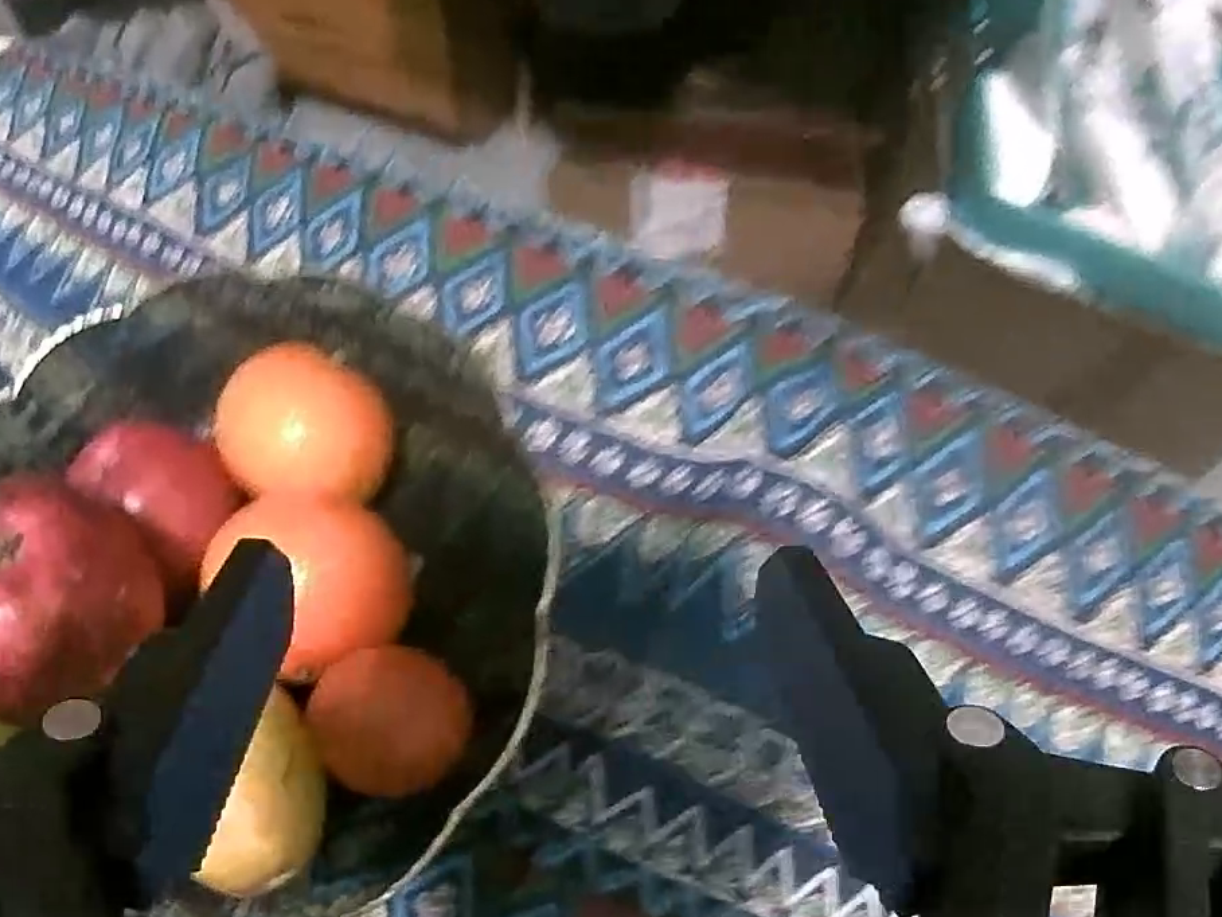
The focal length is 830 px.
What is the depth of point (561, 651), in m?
0.259
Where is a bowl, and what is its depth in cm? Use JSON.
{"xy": [461, 502], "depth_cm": 27.9}
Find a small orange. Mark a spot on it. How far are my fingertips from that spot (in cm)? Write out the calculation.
Where the fingertips would meet: pixel (527, 577), depth: about 12.9 cm
Small orange: pixel (297, 422), depth: about 26.6 cm
Ahead = object depth - fingertip depth = 26.6 - 12.9 = 13.7 cm
Right of the fingertips: about -7.4 cm
Down from the fingertips: about -1.2 cm
Distance = sqrt(ahead^2 + right^2 + down^2) = sqrt(13.7^2 + (-7.4)^2 + (-1.2)^2) = 15.6 cm
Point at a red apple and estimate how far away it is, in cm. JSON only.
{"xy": [43, 586], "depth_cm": 17.4}
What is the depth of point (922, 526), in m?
0.269
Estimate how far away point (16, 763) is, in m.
0.066
